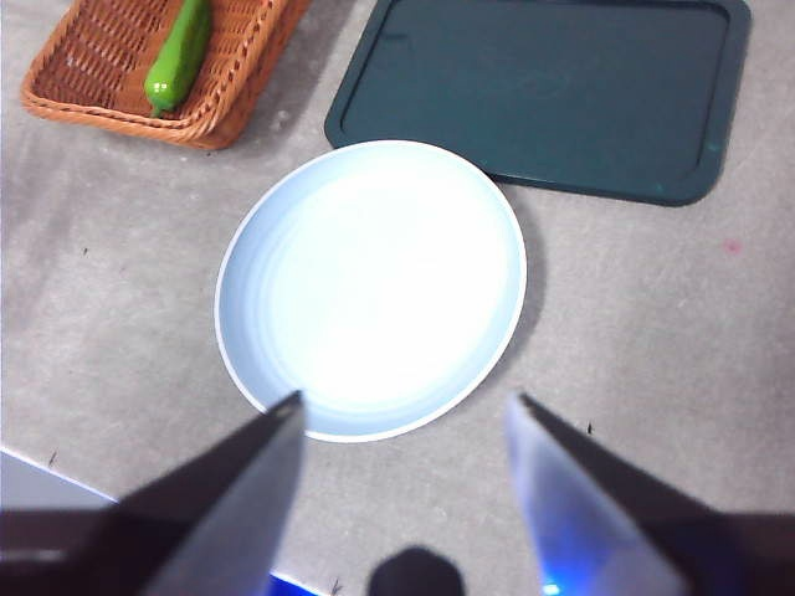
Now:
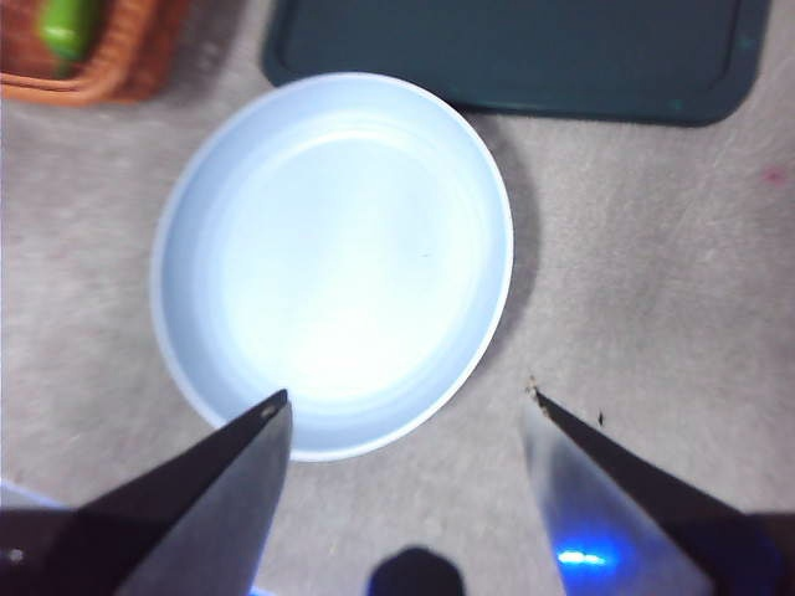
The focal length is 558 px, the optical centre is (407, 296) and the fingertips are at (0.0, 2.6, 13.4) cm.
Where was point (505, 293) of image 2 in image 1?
[515, 321]
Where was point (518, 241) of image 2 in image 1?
[528, 282]
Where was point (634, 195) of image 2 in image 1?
[623, 253]
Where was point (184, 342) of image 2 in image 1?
[235, 343]
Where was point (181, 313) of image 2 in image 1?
[235, 319]
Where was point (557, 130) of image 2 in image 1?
[563, 200]
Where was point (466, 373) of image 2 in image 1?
[476, 381]
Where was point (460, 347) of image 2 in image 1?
[474, 361]
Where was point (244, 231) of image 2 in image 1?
[295, 258]
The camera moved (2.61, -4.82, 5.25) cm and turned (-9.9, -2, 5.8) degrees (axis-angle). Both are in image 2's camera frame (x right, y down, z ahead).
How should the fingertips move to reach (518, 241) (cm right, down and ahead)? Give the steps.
Match in image 1: (528, 282)
Lens distortion: small
Without the rotation = (528, 282) rotated by (9.9, 2, -5.8) degrees = (544, 170)
Disparity in y = 170 - 241 = -71 px
Pixels from centre = 170 - 296 = -126 px
Depth = (focal length * move down - pixels from centre * move ahead) / disparity = (558 * (-4.82) - (-126) * 5.25) / (-71) = (-2689.56 - (-661.5)) / (-71) = -2028.06 / (-71) = 28.6 cm
Right of the camera = (x - centre x) * depth / focal length = (518 - 407) * 28.6 / 558 = 5.7 cm
Down from the camera = (y - centre y) * depth / focal length = (241 - 296) * 28.6 / 558 = -2.8 cm
From the fingertips = (right, down, depth) - fingertips = (5.7, -2.8, 28.6) - (0.0, 2.6, 13.4) = (5.7, -5.4, 15.2) cm
Between the fingers? no
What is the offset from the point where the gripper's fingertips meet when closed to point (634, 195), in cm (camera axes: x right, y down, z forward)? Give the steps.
Match in image 1: (623, 253)
Lens distortion: small
Without the rotation = (623, 253) rotated by (9.9, 2, -5.8) degrees = (642, 128)
Disparity in y = 128 - 195 = -67 px
Pixels from centre = 128 - 296 = -168 px
Depth = (focal length * move down - pixels from centre * move ahead) / disparity = (558 * (-4.82) - (-168) * 5.25) / (-67) = (-2689.56 - (-882)) / (-67) = -1807.56 / (-67) = 27.0 cm
Right of the camera = (x - centre x) * depth / focal length = (634 - 407) * 27.0 / 558 = 11.0 cm
Down from the camera = (y - centre y) * depth / focal length = (195 - 296) * 27.0 / 558 = -4.9 cm
From the fingertips = (right, down, depth) - fingertips = (11.0, -4.9, 27.0) - (0.0, 2.6, 13.4) = (11.0, -7.5, 13.6) cm
Between the fingers? no
